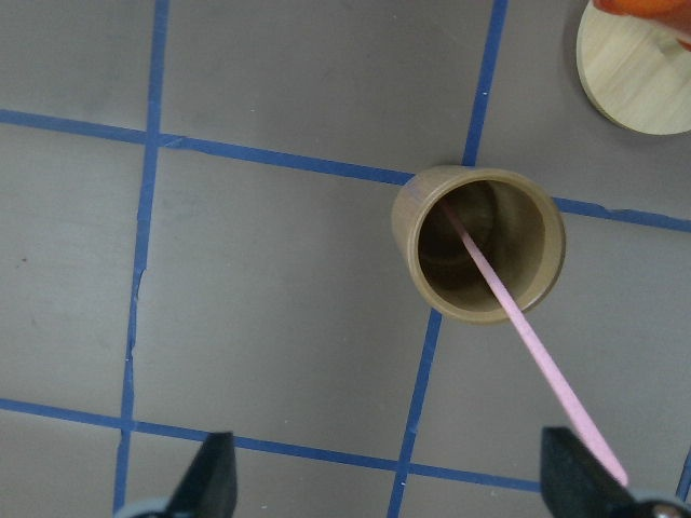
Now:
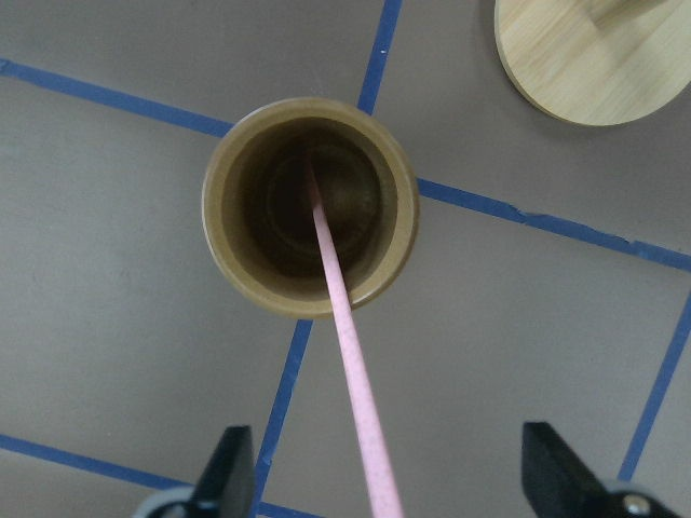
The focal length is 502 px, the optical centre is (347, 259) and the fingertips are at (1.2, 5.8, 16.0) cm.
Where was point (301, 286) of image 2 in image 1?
[465, 298]
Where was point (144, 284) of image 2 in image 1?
[306, 300]
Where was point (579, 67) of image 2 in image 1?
[651, 88]
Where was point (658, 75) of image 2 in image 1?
out of view
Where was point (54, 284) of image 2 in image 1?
[235, 307]
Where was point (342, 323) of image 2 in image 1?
[523, 327]
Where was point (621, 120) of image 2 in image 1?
[688, 127]
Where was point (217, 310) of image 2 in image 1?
[365, 315]
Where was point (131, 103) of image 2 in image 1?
[283, 159]
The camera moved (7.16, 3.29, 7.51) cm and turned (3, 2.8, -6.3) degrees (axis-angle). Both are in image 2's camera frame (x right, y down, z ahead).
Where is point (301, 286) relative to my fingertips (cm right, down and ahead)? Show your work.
In image 1: (465, 298)
Lens distortion: small
With the camera's turn undone = (465, 298) rotated by (-3, -2.8, 6.3) degrees = (434, 335)
Shift in x = 434 - 301 = 133 px
Pixels from centre = 434 - 347 = 87 px
Depth = (focal length * move right - pixels from centre * move ahead) / shift = (502 * 7.16 - 87 * 7.51) / 133 = (3594.32 - 653.37) / 133 = 2940.95 / 133 = 22.1 cm
Right of the camera = (x - centre x) * depth / focal length = (301 - 347) * 22.1 / 502 = -2.0 cm
Down from the camera = (y - centre y) * depth / focal length = (286 - 259) * 22.1 / 502 = 1.2 cm
From the fingertips = (right, down, depth) - fingertips = (-2.0, 1.2, 22.1) - (1.2, 5.8, 16.0) = (-3.2, -4.6, 6.1) cm
Is that point where the fingertips would close? no
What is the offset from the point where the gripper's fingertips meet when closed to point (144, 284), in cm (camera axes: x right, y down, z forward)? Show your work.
In image 1: (306, 300)
Lens distortion: small
With the camera's turn undone = (306, 300) rotated by (-3, -2.8, 6.3) degrees = (275, 321)
Shift in x = 275 - 144 = 131 px
Pixels from centre = 275 - 347 = -72 px
Depth = (focal length * move right - pixels from centre * move ahead) / shift = (502 * 7.16 - (-72) * 7.51) / 131 = (3594.32 - (-540.72)) / 131 = 4135.04 / 131 = 31.6 cm
Right of the camera = (x - centre x) * depth / focal length = (144 - 347) * 31.6 / 502 = -12.8 cm
Down from the camera = (y - centre y) * depth / focal length = (284 - 259) * 31.6 / 502 = 1.6 cm
From the fingertips = (right, down, depth) - fingertips = (-12.8, 1.6, 31.6) - (1.2, 5.8, 16.0) = (-14.0, -4.2, 15.6) cm
Is that point where the fingertips would close? no
